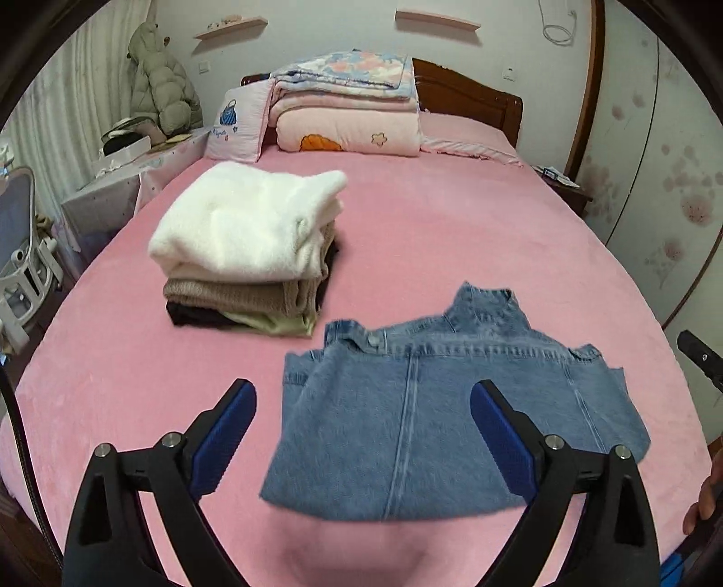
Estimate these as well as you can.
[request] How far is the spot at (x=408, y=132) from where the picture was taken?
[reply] Approximately 1015 mm.
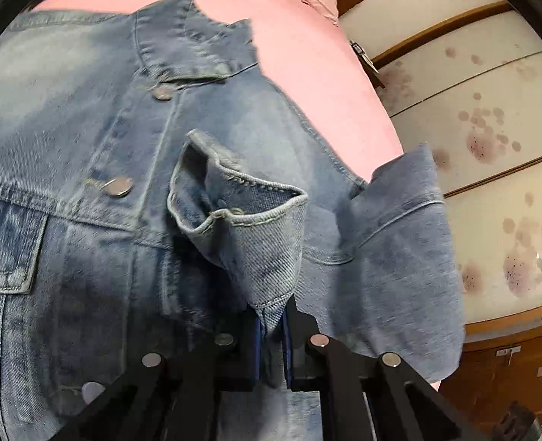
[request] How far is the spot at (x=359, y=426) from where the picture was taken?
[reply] Approximately 37 mm.
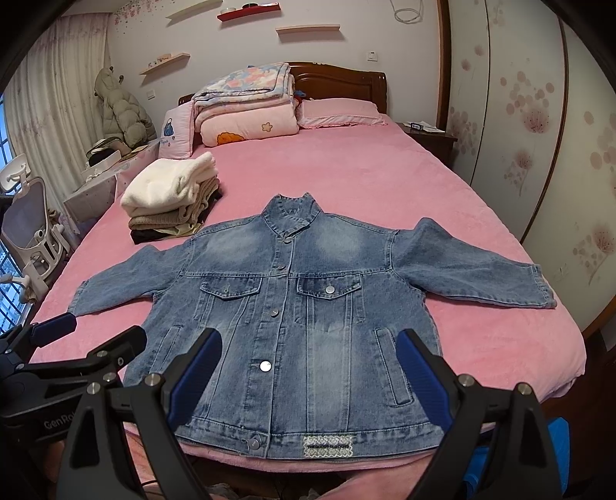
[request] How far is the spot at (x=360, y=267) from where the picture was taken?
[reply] Approximately 483 mm.
